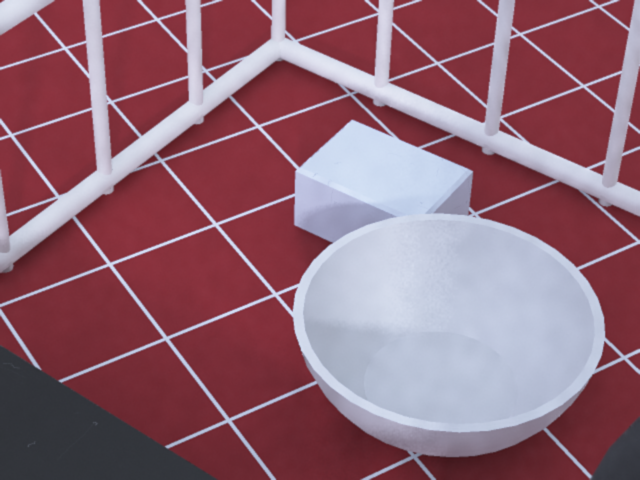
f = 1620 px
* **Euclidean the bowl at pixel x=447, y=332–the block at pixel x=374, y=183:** 6 centimetres
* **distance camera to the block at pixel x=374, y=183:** 53 centimetres
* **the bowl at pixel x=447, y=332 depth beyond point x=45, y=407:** 8 centimetres
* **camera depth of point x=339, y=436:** 48 centimetres
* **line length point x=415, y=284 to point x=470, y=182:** 5 centimetres
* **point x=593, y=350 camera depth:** 47 centimetres
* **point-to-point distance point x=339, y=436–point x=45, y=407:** 10 centimetres
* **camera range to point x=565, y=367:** 48 centimetres
